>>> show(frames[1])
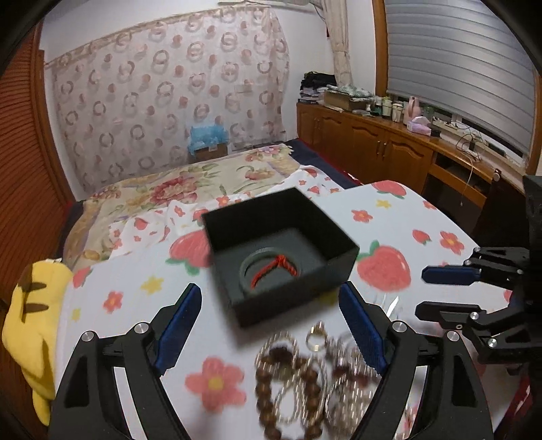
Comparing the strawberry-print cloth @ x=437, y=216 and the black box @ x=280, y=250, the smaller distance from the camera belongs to the black box.
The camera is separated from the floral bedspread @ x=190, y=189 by 99.8 cm.
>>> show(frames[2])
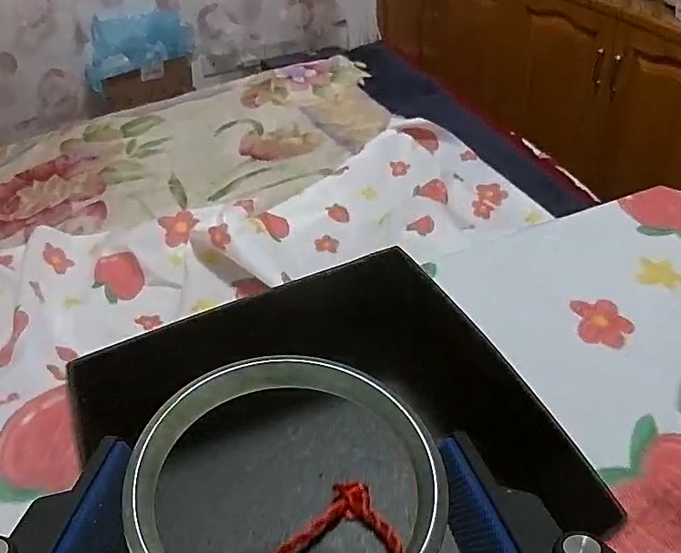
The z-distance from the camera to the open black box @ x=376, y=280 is 19.9 cm.
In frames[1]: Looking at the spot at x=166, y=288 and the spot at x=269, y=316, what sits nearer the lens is the spot at x=269, y=316.
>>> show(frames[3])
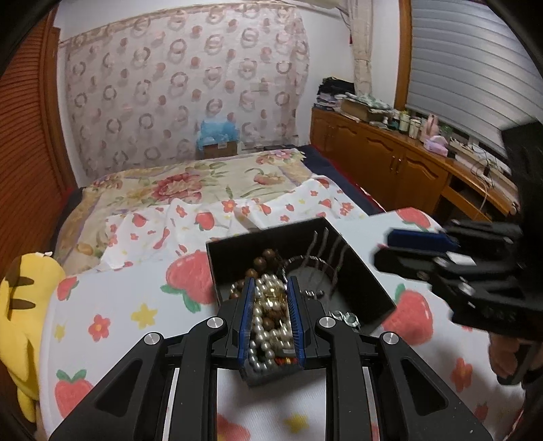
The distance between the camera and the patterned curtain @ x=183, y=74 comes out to 129.6 cm.
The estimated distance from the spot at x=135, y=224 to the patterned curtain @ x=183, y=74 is 147.2 cm.
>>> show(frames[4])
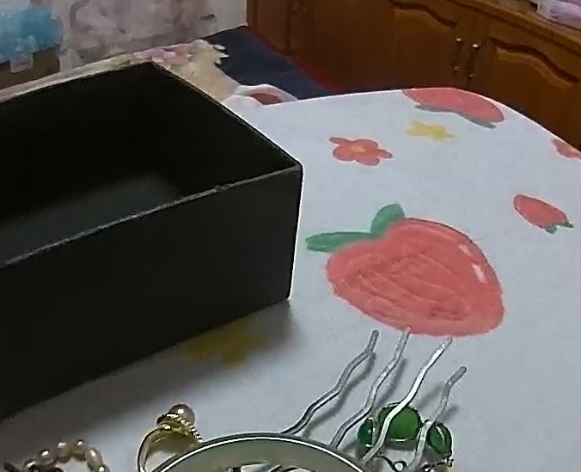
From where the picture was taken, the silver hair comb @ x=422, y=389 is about 17.0 cm away.
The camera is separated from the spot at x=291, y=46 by 206.0 cm.
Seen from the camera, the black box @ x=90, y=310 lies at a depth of 14.4 cm.
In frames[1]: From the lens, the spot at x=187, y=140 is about 175.1 cm away.
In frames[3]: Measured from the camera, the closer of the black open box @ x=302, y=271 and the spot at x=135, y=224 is the black open box @ x=302, y=271.
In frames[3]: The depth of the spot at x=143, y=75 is 113.1 cm.
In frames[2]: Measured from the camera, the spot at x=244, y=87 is 119.1 cm away.
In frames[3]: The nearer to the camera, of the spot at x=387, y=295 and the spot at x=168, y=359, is the spot at x=168, y=359.
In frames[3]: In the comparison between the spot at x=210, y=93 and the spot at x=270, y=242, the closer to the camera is the spot at x=270, y=242.
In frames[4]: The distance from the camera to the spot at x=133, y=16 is 190.9 cm.
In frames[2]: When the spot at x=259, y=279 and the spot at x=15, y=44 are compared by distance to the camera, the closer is the spot at x=259, y=279.
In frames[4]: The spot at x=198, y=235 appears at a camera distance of 15.3 cm.
